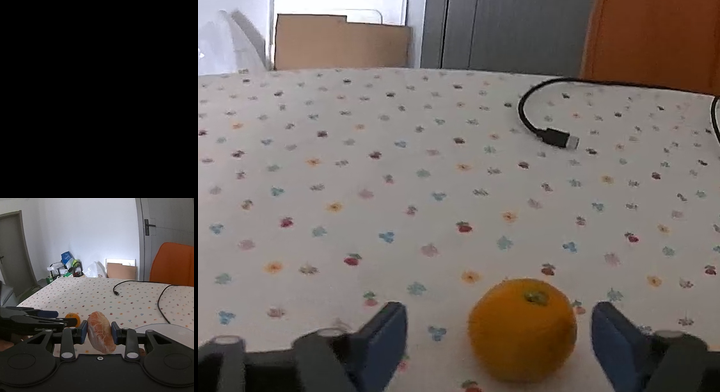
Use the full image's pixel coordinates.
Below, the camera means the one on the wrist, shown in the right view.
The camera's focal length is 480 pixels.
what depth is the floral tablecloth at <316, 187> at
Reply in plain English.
24.4 centimetres, roughly.
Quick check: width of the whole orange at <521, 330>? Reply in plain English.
About 3.9 centimetres across.
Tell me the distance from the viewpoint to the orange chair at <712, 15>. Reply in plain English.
Looks like 61.6 centimetres.
